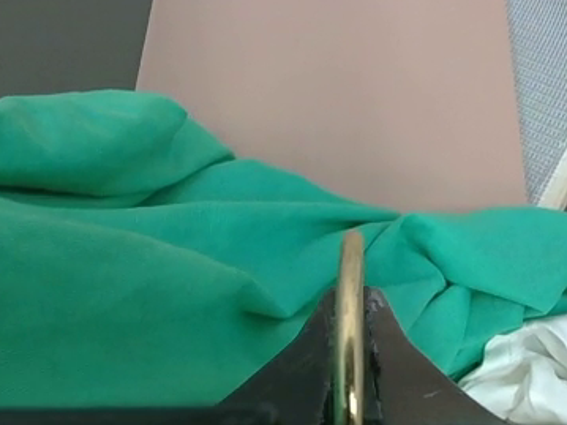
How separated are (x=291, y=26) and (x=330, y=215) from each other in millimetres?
192

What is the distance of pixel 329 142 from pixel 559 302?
162 millimetres

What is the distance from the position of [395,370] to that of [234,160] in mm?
270

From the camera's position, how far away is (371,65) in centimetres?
38.8

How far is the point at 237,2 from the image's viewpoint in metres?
0.426

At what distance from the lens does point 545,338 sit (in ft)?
0.889

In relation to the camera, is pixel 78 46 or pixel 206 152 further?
pixel 78 46

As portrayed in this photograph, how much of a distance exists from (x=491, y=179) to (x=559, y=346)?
10.9 centimetres

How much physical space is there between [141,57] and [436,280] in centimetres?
26.1

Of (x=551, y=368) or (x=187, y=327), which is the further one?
(x=551, y=368)

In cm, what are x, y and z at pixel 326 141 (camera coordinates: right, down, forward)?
(2.6, -4.3, 37.4)

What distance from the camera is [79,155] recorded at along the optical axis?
19.5 centimetres

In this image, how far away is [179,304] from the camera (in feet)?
0.613

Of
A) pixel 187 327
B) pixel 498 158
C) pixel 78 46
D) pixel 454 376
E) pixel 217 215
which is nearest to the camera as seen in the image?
pixel 187 327

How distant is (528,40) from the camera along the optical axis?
1.303ft

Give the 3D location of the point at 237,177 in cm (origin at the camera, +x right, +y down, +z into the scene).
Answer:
(-2.2, -1.7, 31.4)

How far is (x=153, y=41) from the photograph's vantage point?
1.394ft

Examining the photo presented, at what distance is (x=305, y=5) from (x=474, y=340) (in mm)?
252

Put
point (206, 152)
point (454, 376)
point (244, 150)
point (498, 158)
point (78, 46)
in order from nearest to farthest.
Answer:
point (454, 376), point (206, 152), point (498, 158), point (244, 150), point (78, 46)

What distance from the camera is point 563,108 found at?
0.373 meters

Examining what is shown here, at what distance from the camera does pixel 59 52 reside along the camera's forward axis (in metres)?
0.436

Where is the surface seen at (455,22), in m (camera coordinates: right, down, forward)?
(0.111, -0.122, 0.388)

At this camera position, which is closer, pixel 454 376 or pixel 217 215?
pixel 217 215
